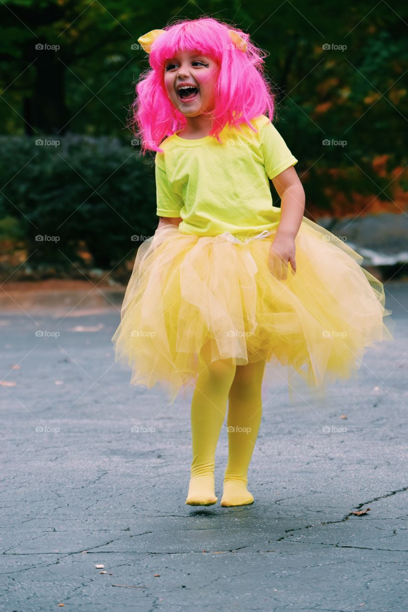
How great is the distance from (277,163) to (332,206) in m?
24.5

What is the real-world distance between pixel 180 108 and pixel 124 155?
15681 mm

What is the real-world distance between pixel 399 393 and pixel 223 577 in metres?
5.48

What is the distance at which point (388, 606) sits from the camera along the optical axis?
3.97 metres

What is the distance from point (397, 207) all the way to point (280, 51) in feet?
25.5

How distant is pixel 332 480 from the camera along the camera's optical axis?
637 centimetres

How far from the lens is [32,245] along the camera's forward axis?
22.5 m

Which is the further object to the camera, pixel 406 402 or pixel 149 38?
pixel 406 402

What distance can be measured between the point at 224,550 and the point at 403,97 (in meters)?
22.3

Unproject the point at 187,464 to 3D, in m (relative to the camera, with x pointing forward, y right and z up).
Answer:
(6.94, -0.08, -0.80)

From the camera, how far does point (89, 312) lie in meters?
18.8

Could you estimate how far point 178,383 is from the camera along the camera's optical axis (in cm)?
572

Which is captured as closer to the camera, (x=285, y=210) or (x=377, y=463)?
(x=285, y=210)

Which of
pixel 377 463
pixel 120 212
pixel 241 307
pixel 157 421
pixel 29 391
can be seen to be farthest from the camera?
pixel 120 212

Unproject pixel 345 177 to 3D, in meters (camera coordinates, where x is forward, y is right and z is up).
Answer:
(29.67, 3.06, 2.78)

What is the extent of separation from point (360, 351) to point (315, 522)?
2.64 feet

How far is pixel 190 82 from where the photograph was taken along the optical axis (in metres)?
5.84

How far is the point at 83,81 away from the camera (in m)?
33.0

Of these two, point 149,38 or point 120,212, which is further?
point 120,212

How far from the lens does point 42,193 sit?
20964 millimetres

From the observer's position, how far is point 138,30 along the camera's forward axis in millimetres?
24664

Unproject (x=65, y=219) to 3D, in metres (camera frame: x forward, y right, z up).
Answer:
(21.18, -2.14, 1.33)

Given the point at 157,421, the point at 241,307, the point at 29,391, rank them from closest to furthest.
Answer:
the point at 241,307
the point at 157,421
the point at 29,391
